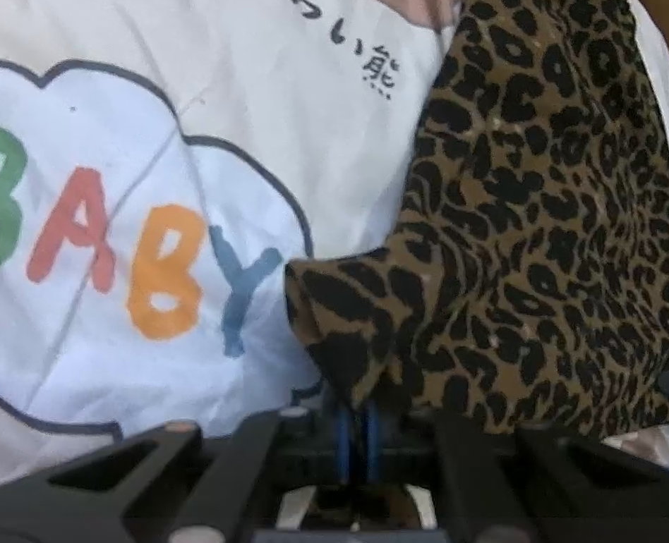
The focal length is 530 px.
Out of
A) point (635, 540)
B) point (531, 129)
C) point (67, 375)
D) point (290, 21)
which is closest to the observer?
point (635, 540)

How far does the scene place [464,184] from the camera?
0.665ft

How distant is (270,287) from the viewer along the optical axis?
15.7cm

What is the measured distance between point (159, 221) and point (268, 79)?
63 mm

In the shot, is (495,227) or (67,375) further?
(495,227)

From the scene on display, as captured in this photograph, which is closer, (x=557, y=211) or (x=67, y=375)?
(x=67, y=375)

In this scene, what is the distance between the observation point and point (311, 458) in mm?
95

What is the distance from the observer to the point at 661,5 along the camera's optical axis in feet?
1.17

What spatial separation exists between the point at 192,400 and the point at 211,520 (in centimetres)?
7.8

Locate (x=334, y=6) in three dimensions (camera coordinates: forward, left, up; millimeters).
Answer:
(182, 0, 102)

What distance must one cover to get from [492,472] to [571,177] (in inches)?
8.16

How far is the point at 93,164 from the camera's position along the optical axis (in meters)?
0.13

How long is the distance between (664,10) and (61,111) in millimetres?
485

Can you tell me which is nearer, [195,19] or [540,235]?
[195,19]

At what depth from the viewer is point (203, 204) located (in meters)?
0.15

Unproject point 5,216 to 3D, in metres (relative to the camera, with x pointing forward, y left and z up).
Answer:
(0.115, 0.086, 0.013)

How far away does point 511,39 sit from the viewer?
0.21 m

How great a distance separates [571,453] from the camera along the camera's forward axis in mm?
83

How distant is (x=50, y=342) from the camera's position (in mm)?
118

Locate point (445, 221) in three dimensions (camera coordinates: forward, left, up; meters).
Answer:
(0.193, -0.042, 0.019)

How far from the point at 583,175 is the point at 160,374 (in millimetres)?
225

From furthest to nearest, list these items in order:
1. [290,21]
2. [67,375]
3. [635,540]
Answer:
[290,21] > [67,375] > [635,540]

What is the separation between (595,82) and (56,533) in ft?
1.04
